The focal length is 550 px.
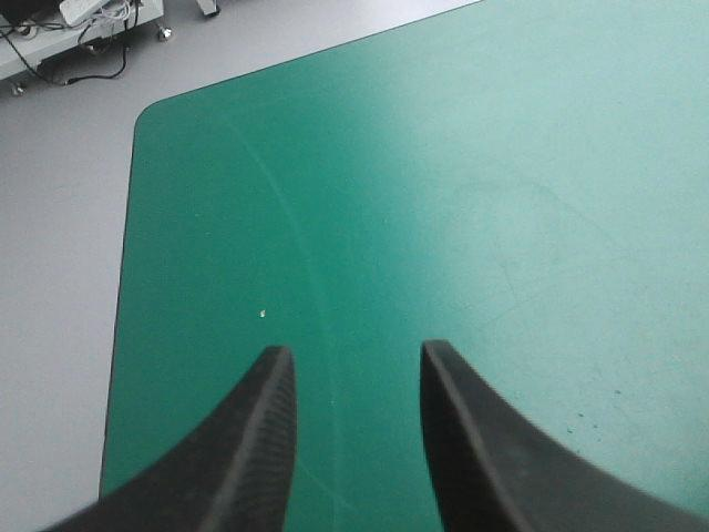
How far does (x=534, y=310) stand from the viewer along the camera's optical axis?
41.7 centimetres

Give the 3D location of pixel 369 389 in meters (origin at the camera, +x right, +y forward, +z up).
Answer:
(0.015, 0.419, -0.115)

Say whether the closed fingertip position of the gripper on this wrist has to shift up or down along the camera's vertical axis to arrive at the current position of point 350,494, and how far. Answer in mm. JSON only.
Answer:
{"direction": "down", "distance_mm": 148}

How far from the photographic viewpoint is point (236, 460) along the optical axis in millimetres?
75

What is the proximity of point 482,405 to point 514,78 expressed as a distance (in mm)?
497

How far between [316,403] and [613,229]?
26.8cm

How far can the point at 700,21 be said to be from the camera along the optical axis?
50.9 cm

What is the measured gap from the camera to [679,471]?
345 millimetres

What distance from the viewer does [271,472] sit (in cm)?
9.4

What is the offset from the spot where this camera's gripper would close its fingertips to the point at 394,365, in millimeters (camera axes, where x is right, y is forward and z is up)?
(33, 303, -66)

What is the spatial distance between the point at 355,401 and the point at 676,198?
0.969 feet

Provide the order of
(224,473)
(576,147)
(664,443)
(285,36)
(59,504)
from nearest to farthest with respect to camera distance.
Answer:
(224,473) → (664,443) → (576,147) → (59,504) → (285,36)

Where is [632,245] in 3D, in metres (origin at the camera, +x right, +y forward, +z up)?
(0.216, 0.423, -0.005)

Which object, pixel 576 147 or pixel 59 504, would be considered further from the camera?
pixel 59 504

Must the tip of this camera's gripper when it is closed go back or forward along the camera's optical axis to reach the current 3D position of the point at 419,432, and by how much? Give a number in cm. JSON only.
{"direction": "forward", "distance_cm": 27.5}

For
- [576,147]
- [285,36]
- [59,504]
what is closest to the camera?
[576,147]

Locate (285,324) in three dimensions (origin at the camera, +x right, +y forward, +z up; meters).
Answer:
(-0.055, 0.465, -0.073)

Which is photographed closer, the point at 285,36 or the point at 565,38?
the point at 565,38

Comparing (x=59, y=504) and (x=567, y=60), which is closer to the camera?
(x=567, y=60)

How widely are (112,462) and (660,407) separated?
40.9cm

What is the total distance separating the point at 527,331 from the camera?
1.347 feet

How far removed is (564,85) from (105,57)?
6.407 feet

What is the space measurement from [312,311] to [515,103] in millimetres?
270

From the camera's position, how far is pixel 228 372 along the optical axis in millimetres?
456

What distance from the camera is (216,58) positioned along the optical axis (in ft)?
6.213

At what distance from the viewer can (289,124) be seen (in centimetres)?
57.6

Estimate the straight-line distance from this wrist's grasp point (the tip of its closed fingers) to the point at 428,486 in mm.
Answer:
295
